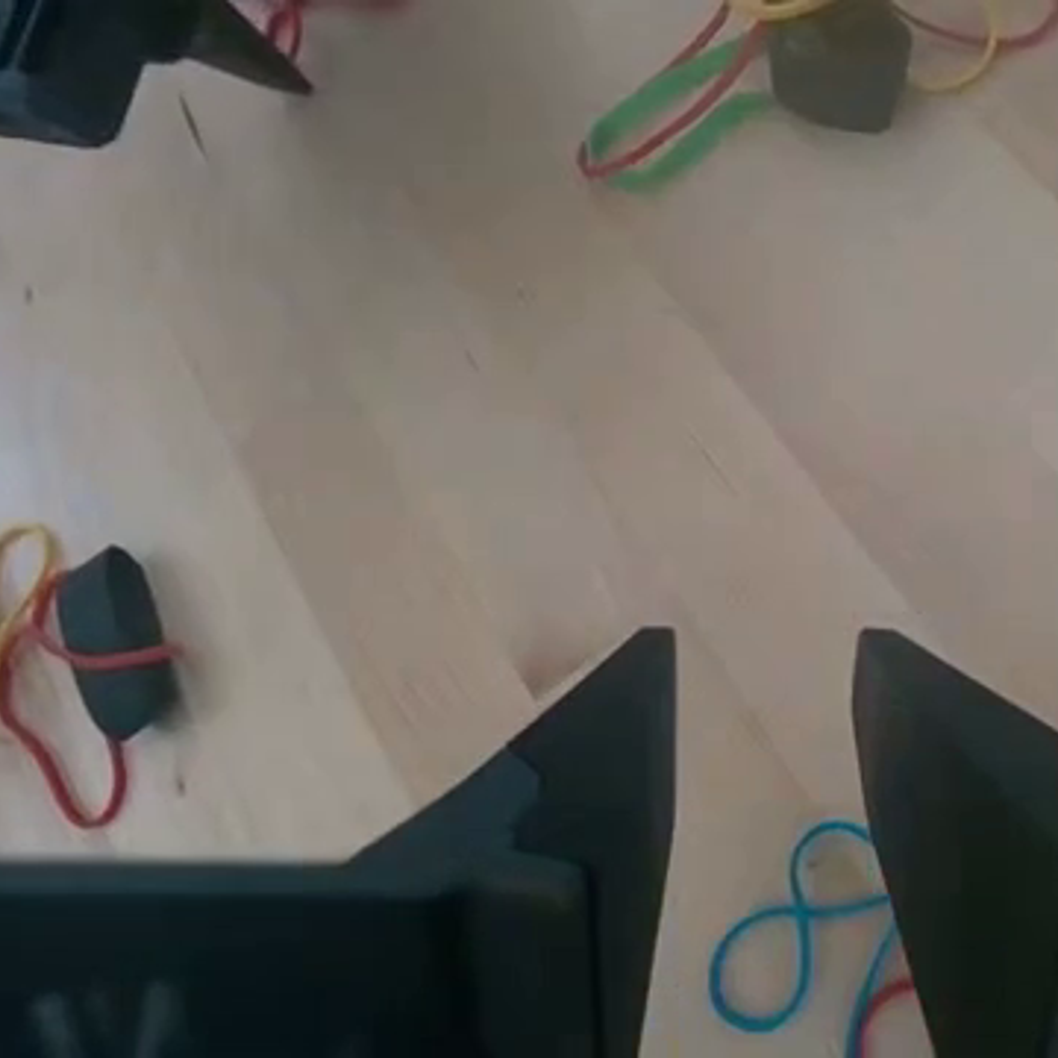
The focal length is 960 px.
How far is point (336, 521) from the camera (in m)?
0.290
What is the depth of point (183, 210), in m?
0.338
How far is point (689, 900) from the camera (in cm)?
23.5
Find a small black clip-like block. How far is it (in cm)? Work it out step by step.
Position in the image: (844, 45)
Opposite edges: (771, 66), (906, 66)
Span in pixels = 906 - 771 = 135 px
Actual span ≈ 3.6 cm
Depth = focal length · actual span / span in pixels = 960 · 3.6 / 135 = 25.6 cm
